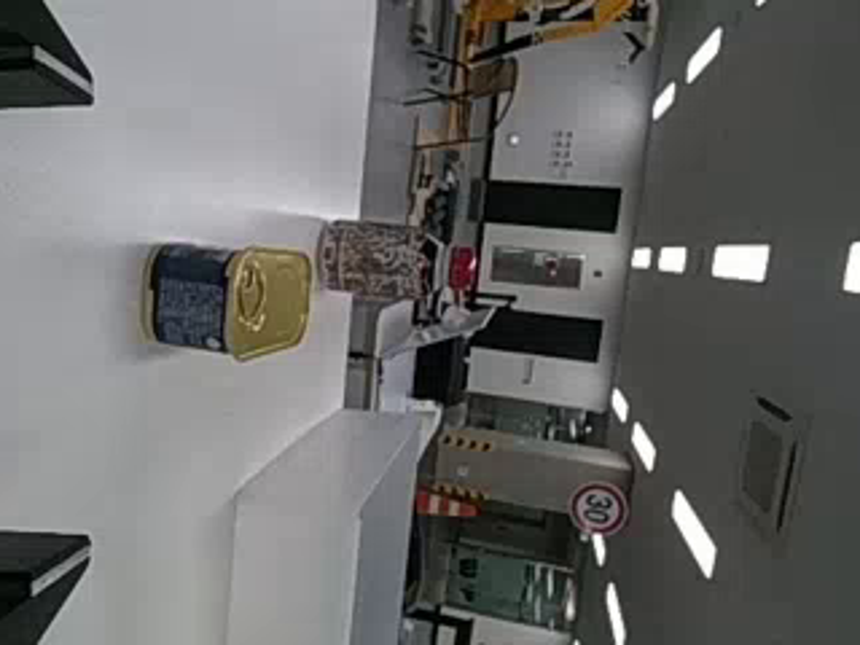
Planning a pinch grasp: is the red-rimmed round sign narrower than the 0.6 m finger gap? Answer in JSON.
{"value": true}
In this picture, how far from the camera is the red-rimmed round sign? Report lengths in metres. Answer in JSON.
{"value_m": 4.65}
